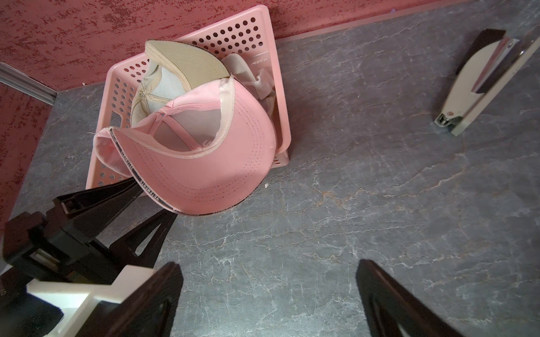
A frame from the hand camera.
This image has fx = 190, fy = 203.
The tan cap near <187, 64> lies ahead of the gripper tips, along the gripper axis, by 0.293 meters.
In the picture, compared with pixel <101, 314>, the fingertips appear higher.
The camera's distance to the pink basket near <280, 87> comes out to 0.266 meters.
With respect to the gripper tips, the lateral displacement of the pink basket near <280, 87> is 0.017 meters right.
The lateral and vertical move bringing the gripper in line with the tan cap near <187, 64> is 0.136 meters left and 0.087 meters up.
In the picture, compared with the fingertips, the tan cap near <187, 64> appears higher.
